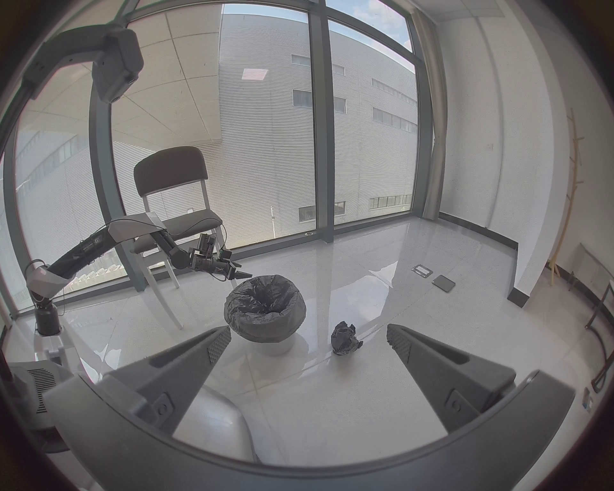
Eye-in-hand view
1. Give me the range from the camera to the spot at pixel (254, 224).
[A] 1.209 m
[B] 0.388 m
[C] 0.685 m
[A] 1.209 m
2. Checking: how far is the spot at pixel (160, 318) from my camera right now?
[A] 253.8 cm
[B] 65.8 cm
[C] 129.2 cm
[B] 65.8 cm
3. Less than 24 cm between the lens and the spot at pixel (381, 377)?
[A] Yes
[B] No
[B] No
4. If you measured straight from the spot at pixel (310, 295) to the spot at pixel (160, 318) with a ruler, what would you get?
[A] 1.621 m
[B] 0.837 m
[B] 0.837 m
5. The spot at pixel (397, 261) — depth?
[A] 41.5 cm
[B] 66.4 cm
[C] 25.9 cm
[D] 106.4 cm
[D] 106.4 cm
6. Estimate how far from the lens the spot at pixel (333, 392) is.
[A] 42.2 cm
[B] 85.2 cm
[A] 42.2 cm
